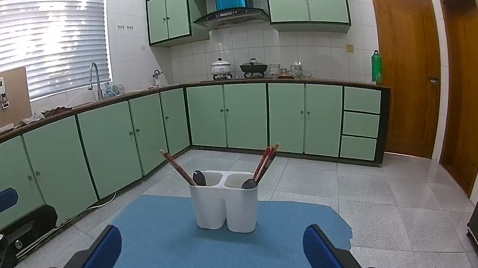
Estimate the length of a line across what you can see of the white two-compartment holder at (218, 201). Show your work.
Real size ≈ 14.2 cm
Edges: (192, 199), (257, 202)
Apparent size = √((257 − 192)² + (202 − 199)²) = 65 px
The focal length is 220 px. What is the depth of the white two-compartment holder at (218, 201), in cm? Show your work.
Depth = focal length × real size / apparent size = 220 × 14.2 / 65 = 48.1 cm
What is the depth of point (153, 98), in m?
1.966
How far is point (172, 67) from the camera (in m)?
2.922
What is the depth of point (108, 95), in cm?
204.1
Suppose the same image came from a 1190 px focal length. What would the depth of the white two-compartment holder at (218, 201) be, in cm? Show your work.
Depth = focal length × real size / apparent size = 1190 × 14.2 / 65 = 260.0 cm
